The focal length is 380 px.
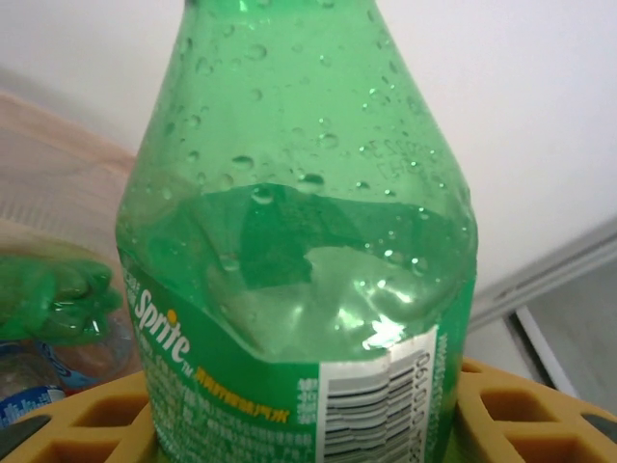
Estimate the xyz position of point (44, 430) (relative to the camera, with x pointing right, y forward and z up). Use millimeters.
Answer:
(-42, 60, -32)

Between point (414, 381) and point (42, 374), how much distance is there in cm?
34.4

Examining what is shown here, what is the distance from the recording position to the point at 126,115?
43.5 centimetres

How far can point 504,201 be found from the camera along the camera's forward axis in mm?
676

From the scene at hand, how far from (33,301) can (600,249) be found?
0.96 m

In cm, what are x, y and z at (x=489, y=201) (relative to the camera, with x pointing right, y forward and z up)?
(32.7, 66.8, 5.4)

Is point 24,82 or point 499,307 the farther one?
point 499,307

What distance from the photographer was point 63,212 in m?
0.27

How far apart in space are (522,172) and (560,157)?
62 mm

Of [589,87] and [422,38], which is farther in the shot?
[589,87]

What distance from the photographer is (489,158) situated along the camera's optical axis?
58.5 cm

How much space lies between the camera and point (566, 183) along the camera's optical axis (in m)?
0.67

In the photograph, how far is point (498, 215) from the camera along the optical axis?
0.71 m

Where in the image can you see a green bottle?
(299, 241)

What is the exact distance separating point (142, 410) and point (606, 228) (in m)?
0.99

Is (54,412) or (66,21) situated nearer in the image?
(54,412)

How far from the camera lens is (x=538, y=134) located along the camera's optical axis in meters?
0.56

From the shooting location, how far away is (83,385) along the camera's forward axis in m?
0.31
